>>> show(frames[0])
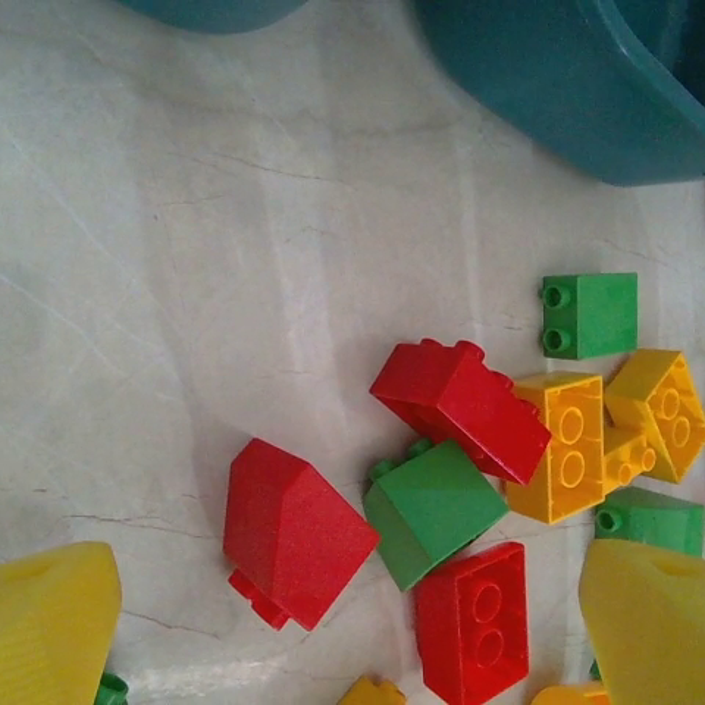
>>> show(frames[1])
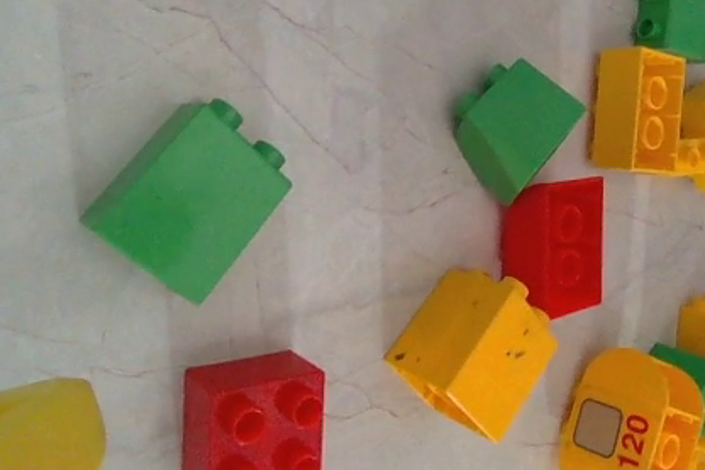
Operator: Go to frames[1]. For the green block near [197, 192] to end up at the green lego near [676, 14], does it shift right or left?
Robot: right
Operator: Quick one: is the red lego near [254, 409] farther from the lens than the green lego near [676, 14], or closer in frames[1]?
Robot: closer
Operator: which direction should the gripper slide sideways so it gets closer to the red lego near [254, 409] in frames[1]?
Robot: left
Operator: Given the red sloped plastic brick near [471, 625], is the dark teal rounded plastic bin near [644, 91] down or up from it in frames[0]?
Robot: up
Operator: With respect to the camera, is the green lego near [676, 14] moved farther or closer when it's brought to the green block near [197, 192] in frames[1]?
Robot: closer
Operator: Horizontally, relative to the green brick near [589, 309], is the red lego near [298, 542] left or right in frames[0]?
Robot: left
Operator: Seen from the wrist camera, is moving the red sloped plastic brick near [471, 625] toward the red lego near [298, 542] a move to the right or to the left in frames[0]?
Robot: left
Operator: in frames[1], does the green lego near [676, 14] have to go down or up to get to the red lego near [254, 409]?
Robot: down
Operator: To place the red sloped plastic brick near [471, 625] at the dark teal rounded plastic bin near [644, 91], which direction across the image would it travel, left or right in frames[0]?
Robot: right
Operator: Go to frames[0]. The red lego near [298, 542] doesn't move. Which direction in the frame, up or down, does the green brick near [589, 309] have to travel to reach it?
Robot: down
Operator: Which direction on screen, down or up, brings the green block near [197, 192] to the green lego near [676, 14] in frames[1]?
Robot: up
